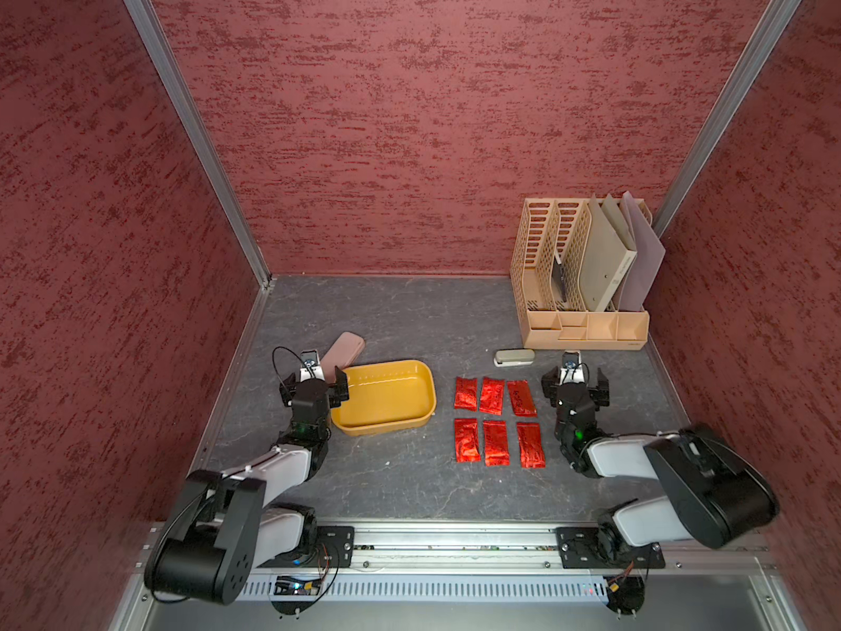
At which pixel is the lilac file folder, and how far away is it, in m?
(637, 289), 1.028 m
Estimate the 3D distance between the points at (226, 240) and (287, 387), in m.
0.509
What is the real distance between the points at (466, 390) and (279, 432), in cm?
44.3
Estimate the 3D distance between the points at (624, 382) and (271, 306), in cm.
103.0
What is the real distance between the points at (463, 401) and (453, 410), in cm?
3.5
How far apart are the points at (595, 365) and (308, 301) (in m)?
0.857
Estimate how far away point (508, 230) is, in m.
1.133
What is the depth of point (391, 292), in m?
1.198
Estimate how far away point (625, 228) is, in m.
0.928
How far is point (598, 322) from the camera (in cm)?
103.0
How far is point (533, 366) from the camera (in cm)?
102.7
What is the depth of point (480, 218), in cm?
110.1
